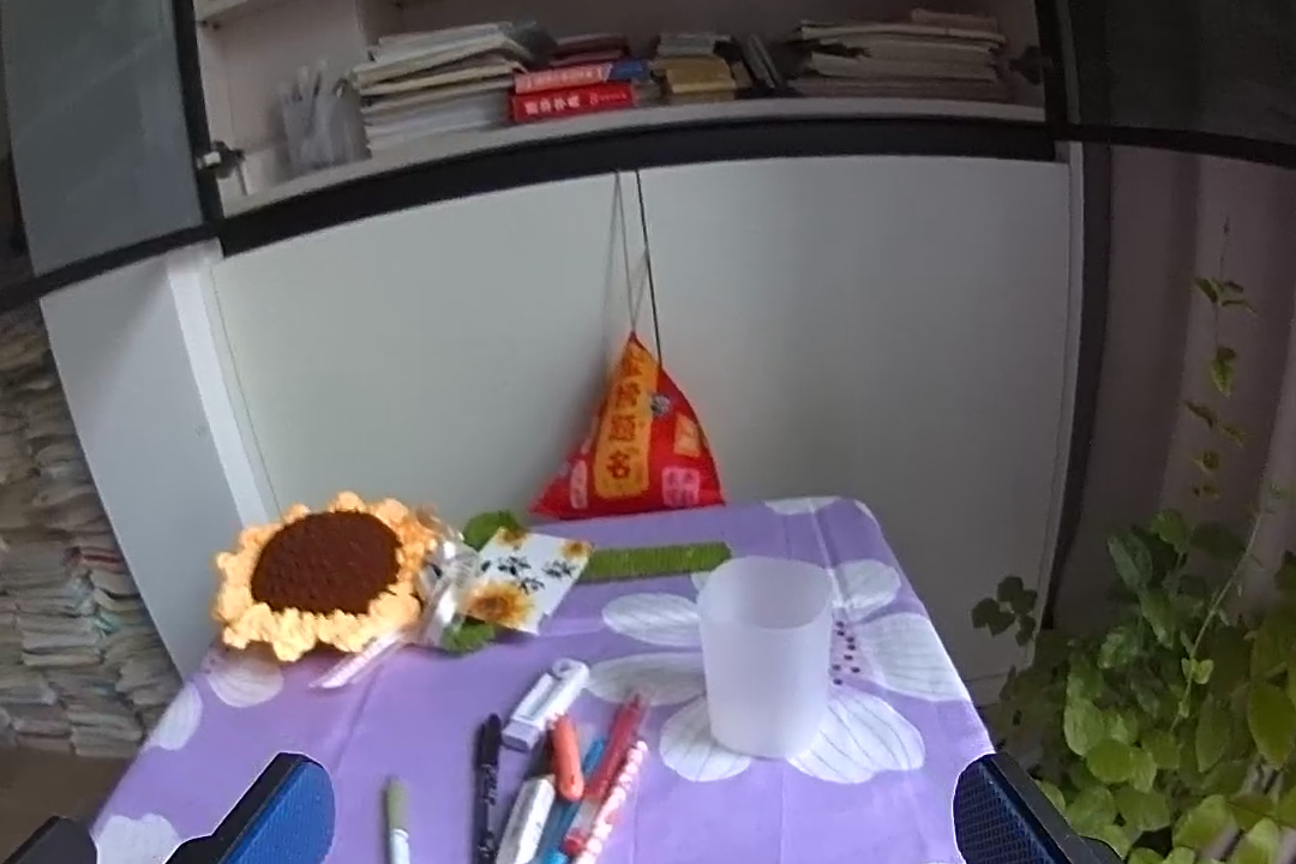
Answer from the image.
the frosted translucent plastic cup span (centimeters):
11.4
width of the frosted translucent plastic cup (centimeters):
6.8
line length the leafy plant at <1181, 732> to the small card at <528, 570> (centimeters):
58.8
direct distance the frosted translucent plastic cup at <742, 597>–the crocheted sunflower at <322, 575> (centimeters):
32.4
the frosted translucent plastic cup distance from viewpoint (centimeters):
41.7
